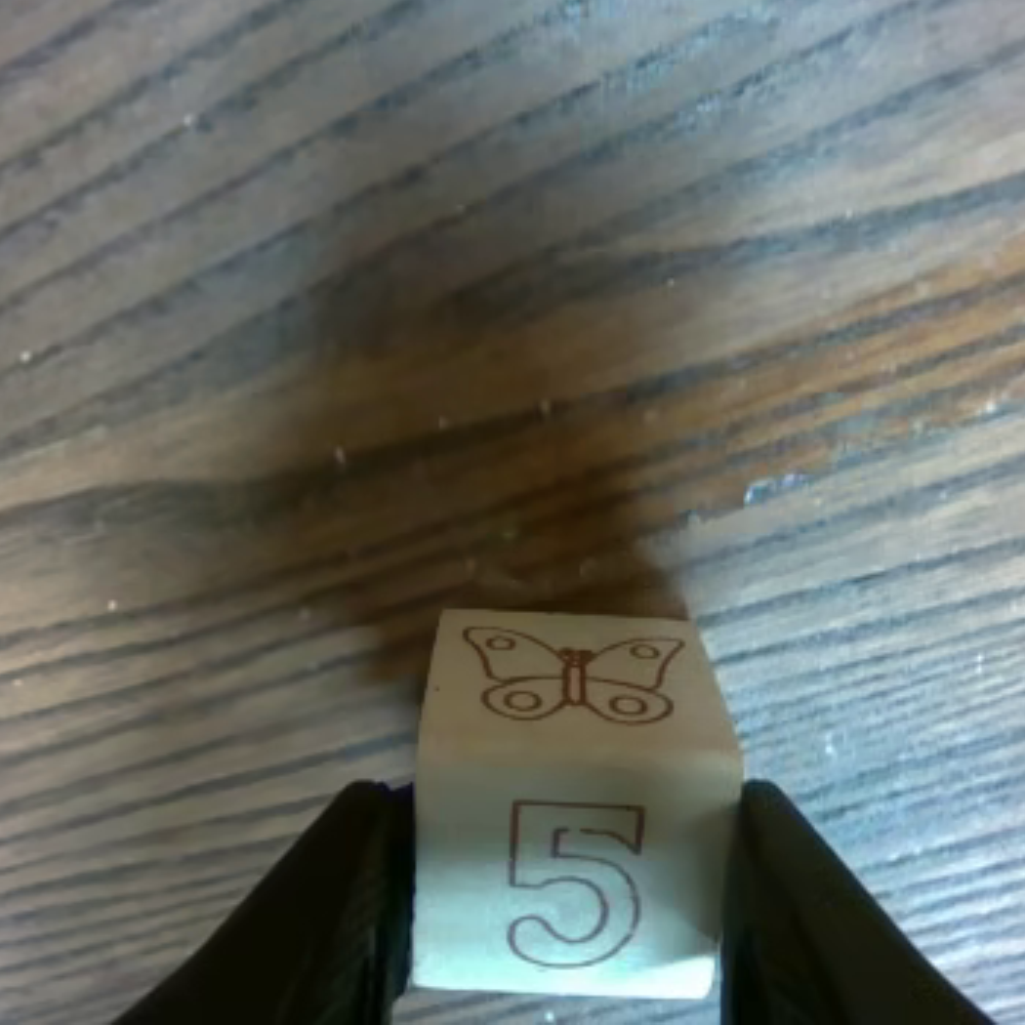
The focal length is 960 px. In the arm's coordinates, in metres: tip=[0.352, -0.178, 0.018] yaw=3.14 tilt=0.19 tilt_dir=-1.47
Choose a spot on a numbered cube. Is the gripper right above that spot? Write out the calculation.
Numbered cube: at (581, 751)
Going straight down, the gripper lands at: (527, 836)
Error right in the picture ≈ 0.005 m
Error up in the picture ≈ 0.012 m
Picture right, in the arm's axes = (cos(yaw), sin(yaw)) = (cos(3.14), sin(3.14)) = (-1.000, 0.002)
Picture up, in the arm's axes = (-sin(yaw), cos(yaw)) = (-0.002, -1.000)
Move = error right * picture right + error up * picture up = 0.005 * (-1.000, 0.002) + 0.012 * (-0.002, -1.000) = (-0.005, -0.012) m
New position = tip + move = (0.352, -0.178) + (-0.005, -0.012) = (0.347, -0.190) m
Length of the move = sqrt((-0.005)^2 + (-0.012)^2) = 0.013 m
Lined up (within 0.02 m)? 0.013 < 0.02, so yes
